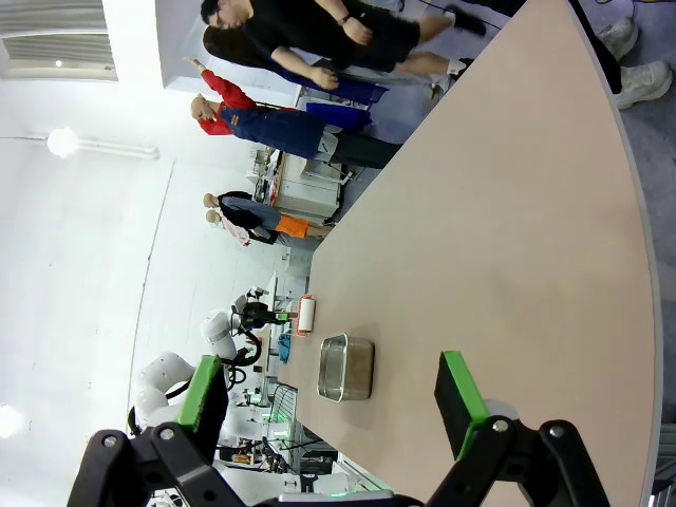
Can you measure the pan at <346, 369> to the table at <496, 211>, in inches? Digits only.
14.7
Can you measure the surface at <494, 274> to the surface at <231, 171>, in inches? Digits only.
186.6
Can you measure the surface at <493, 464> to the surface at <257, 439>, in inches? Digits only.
96.9
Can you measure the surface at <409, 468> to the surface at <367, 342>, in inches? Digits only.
10.0
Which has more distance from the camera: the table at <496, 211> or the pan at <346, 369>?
pan
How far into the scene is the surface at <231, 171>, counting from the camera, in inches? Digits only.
185.7
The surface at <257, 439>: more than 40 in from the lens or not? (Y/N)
Y
